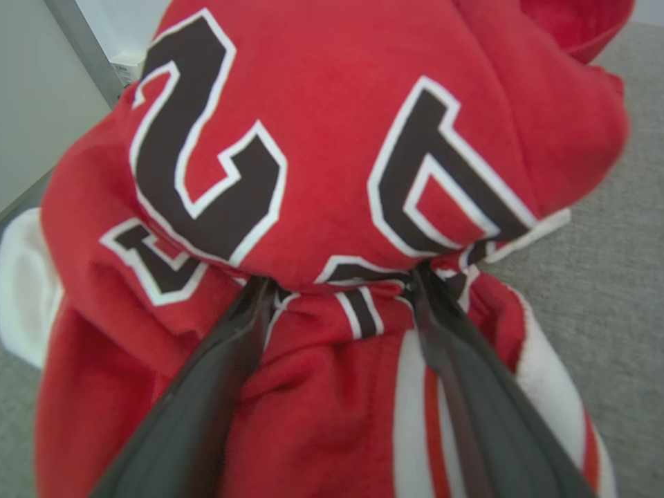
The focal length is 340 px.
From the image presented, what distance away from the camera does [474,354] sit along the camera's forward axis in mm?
73

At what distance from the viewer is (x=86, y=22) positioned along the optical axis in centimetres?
55.9

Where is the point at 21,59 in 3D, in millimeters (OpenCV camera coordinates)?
(-497, -305, 518)

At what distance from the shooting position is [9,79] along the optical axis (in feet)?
1.674

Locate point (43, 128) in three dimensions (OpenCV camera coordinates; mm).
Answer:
(-501, -211, 571)

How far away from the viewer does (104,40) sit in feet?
1.918

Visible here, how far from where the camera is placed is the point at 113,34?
574 millimetres

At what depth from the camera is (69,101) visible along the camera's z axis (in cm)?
59.9

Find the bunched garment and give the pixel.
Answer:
(326, 137)

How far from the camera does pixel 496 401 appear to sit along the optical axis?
6.4 cm

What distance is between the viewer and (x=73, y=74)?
23.40 inches
